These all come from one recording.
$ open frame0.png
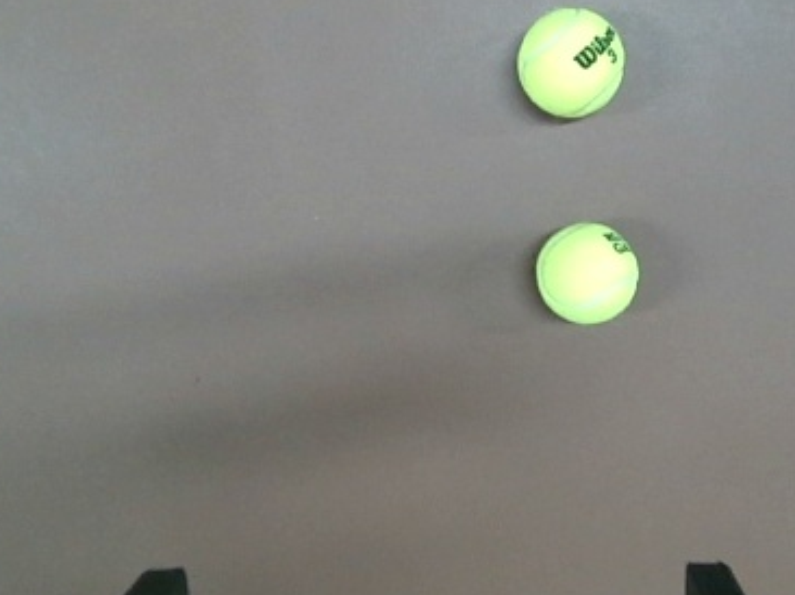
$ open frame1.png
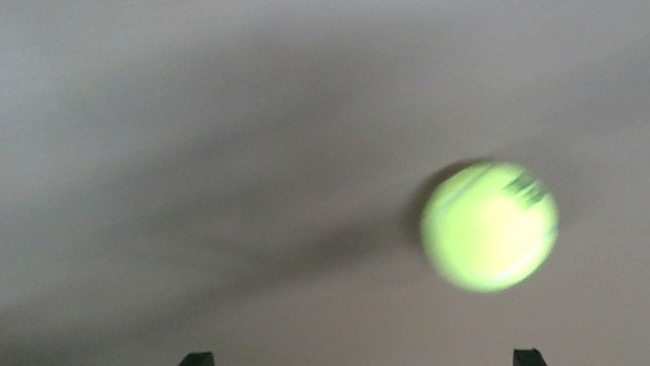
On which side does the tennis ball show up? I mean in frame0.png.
right
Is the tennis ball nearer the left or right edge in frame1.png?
right
